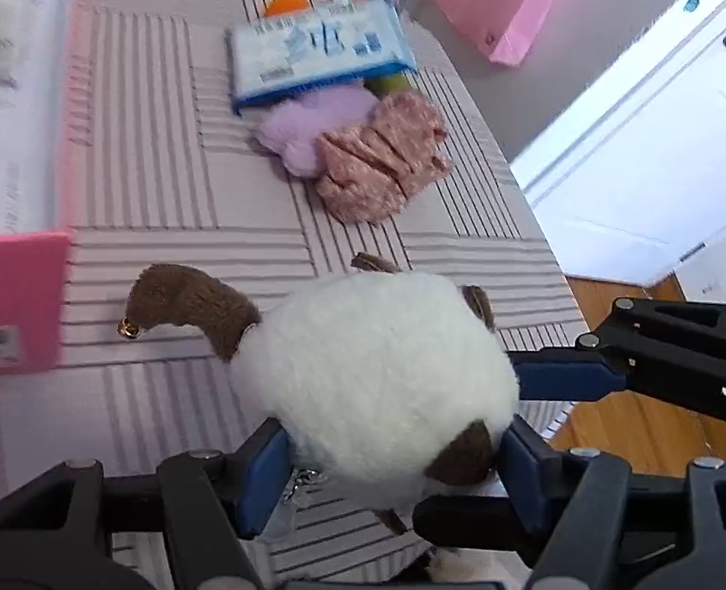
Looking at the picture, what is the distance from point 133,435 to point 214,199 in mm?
146

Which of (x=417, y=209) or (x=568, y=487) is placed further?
(x=417, y=209)

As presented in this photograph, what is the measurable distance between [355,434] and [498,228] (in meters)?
0.327

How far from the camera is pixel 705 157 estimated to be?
1124 mm

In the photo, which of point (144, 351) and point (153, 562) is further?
point (144, 351)

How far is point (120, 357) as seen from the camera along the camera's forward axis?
0.809 feet

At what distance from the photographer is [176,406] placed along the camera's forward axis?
24.8 centimetres

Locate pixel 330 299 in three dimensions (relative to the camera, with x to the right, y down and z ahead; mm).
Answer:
(-9, 1, 155)

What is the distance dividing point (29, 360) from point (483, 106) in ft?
3.477

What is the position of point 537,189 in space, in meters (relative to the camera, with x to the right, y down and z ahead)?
(0.365, -0.222, 1.144)

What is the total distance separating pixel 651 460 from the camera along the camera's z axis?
53.57 inches

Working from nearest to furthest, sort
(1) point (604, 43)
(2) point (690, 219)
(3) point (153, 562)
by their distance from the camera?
1. (3) point (153, 562)
2. (1) point (604, 43)
3. (2) point (690, 219)

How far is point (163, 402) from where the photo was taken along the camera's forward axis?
9.70 inches

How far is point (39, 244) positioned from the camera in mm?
144

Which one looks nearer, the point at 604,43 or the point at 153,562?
the point at 153,562

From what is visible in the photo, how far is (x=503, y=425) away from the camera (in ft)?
0.475

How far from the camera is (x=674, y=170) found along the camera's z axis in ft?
3.790

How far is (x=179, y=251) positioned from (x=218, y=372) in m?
0.070

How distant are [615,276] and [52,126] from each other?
64.97 inches

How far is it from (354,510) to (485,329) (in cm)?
14.8

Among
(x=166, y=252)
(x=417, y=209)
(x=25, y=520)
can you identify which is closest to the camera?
(x=25, y=520)

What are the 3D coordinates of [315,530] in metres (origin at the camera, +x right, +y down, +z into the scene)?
(-0.023, 0.110, 0.250)

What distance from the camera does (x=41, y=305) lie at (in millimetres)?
172
